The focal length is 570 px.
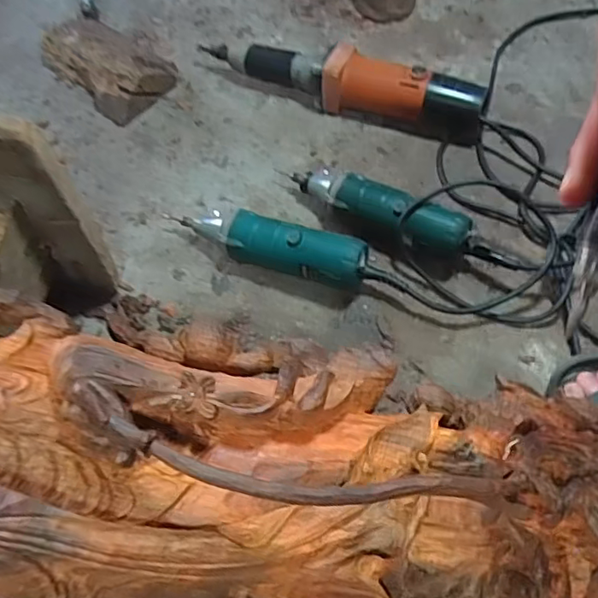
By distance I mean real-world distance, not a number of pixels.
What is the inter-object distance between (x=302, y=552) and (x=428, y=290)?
37.4 centimetres

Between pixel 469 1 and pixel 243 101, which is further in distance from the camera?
pixel 469 1

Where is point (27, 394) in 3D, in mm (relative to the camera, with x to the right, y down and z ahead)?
(-133, 47, 281)

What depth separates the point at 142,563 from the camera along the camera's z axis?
10.04 inches

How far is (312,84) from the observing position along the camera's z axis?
72.8cm

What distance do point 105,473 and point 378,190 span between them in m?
0.433

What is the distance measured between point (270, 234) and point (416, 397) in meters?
0.264

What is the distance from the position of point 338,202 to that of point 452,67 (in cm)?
32.8

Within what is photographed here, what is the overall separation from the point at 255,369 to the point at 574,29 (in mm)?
736

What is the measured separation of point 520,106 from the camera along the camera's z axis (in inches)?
29.39

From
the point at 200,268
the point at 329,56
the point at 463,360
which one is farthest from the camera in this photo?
the point at 329,56

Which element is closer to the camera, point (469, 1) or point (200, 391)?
point (200, 391)

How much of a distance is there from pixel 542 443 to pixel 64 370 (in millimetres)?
233

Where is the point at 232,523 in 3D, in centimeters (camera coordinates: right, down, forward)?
(-3.1, 10.6, 27.0)

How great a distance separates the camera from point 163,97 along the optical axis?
0.788m

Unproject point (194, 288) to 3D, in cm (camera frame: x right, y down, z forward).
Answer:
(-11.2, -1.1, 61.5)

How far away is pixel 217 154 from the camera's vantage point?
72.7 cm

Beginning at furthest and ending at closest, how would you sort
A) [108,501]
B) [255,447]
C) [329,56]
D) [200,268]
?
[329,56] > [200,268] > [255,447] > [108,501]

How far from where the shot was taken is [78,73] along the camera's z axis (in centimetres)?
80.8

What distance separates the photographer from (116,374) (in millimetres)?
272

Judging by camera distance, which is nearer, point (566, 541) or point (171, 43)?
point (566, 541)

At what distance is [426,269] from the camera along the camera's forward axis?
1.979 feet

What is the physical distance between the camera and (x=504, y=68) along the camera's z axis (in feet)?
2.546
